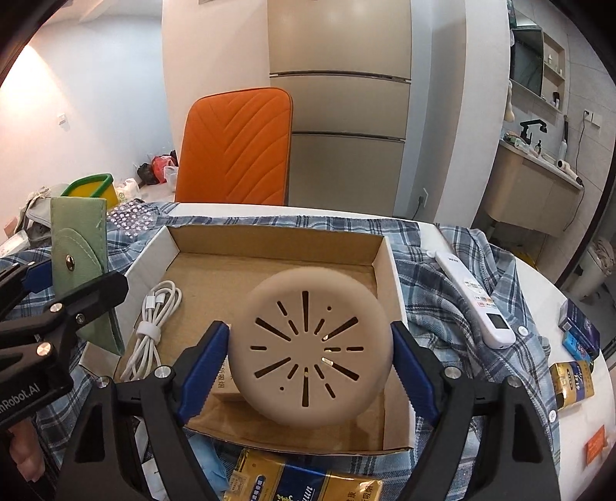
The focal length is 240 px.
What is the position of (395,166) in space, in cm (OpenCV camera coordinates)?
(34.9, -37.0, 84.4)

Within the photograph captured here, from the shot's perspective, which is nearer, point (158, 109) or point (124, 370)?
point (124, 370)

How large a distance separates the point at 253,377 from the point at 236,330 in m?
0.023

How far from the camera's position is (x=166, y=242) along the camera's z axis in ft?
0.757

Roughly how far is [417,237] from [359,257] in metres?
0.109

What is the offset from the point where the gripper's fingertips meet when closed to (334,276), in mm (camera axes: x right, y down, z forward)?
(10, -29, -27)

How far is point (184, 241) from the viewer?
24.4 cm

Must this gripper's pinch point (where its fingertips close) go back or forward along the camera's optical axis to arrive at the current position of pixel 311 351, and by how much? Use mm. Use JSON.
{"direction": "back", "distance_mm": 36}

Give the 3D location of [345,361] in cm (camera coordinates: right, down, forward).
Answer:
(1.5, 4.2, 9.1)

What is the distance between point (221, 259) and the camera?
0.809 ft

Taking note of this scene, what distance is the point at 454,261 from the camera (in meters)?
0.234

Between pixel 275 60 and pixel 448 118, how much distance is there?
784mm

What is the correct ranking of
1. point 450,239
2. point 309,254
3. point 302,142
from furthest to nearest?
point 302,142 → point 450,239 → point 309,254

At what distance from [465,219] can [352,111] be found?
2.557 ft

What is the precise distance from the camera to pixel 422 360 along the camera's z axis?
7.6cm

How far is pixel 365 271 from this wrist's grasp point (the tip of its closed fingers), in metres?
0.121

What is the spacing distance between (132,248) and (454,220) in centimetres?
126.1

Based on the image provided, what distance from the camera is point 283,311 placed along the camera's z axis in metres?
0.100

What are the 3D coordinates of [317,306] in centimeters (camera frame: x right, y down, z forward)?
(0.4, 1.9, 9.8)

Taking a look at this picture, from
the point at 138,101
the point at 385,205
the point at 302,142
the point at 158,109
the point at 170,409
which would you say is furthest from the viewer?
the point at 158,109

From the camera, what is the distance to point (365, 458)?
0.110 metres

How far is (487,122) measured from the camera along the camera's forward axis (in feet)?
2.173

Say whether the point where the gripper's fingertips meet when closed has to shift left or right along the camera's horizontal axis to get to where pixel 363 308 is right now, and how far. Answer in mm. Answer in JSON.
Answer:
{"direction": "right", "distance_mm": 22}

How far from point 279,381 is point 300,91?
90.1 cm

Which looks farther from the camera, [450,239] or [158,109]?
[158,109]

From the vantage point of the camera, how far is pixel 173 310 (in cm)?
18.9
